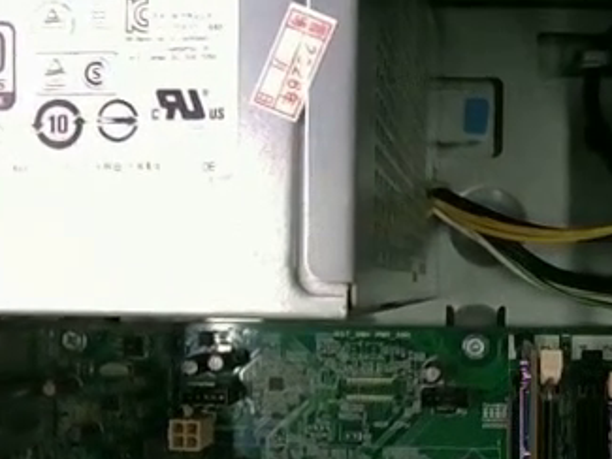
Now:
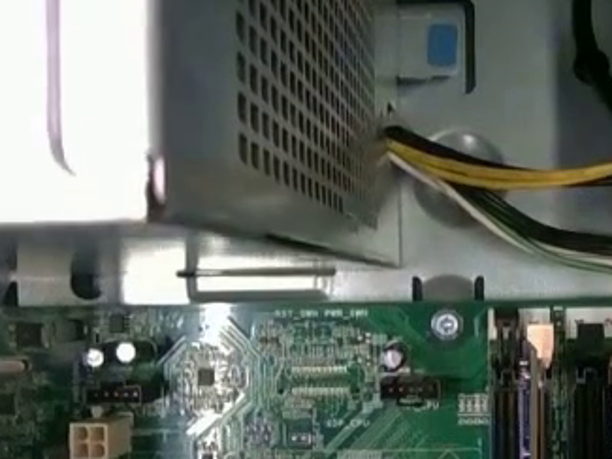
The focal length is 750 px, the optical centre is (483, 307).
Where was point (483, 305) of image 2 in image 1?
[504, 331]
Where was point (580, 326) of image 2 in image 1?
[584, 351]
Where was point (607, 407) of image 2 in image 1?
[603, 417]
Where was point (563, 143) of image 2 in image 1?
[574, 199]
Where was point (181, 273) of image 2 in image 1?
hidden
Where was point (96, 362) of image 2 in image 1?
[191, 370]
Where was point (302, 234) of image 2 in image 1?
[394, 297]
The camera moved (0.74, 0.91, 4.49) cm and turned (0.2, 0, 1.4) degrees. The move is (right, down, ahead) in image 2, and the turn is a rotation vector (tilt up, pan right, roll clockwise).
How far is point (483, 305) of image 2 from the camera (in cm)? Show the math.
In image 1: (504, 331)
Lens distortion: small
Without the rotation = (504, 331) rotated by (-0.2, 0, -1.4) degrees = (505, 333)
Disparity in y = 333 − 305 = 28 px
Pixels from centre = 333 − 307 = 26 px
Depth = (focal length × move down − pixels from centre × move ahead) ÷ disparity = (750 × 0.91 − 26 × 4.49) ÷ 28 = (682.5 − 116.74) ÷ 28 = 565.76 ÷ 28 = 20.2 cm
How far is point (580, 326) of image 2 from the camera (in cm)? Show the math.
In image 1: (584, 351)
Lens distortion: small
Without the rotation = (584, 351) rotated by (-0.2, 0, -1.4) degrees = (585, 351)
Disparity in y = 351 − 326 = 25 px
Pixels from centre = 351 − 307 = 44 px
Depth = (focal length × move down − pixels from centre × move ahead) ÷ disparity = (750 × 0.91 − 44 × 4.49) ÷ 25 = (682.5 − 197.56) ÷ 25 = 484.94 ÷ 25 = 19.4 cm
